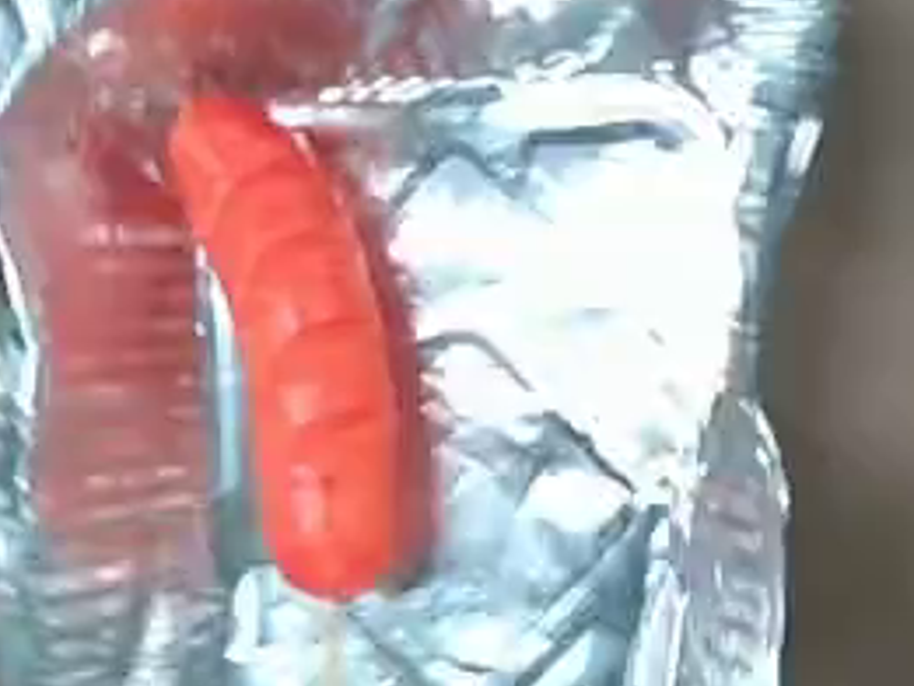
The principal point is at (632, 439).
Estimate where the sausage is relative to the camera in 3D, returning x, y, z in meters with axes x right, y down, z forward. (-0.061, -0.016, 0.263)
